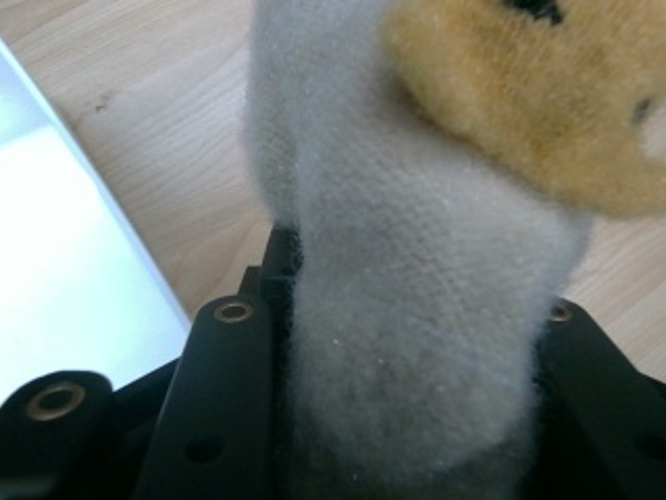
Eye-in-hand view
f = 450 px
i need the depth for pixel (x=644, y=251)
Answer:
It's 11.7 in away.
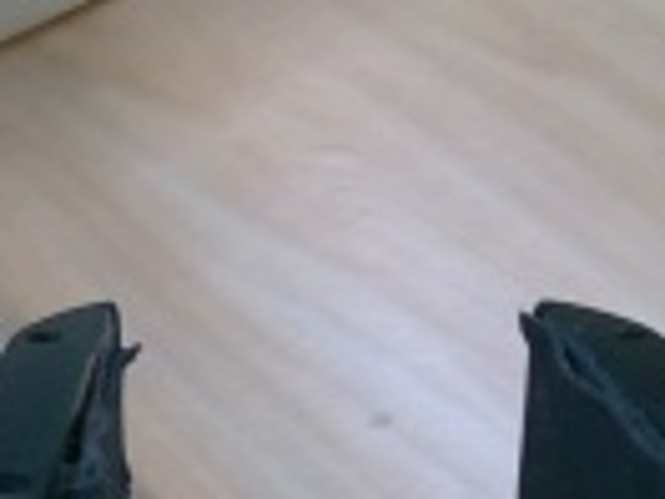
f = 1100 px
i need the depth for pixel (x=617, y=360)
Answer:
It's 3.6 in away.
